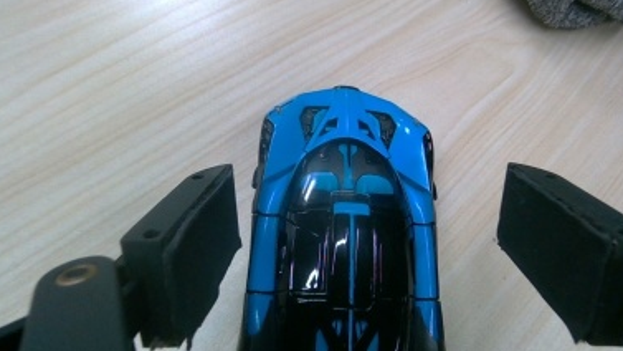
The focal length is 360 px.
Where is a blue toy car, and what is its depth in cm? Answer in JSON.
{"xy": [342, 300], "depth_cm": 10.5}
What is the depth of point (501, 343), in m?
0.135
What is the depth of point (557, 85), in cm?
19.3
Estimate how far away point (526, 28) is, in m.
0.209
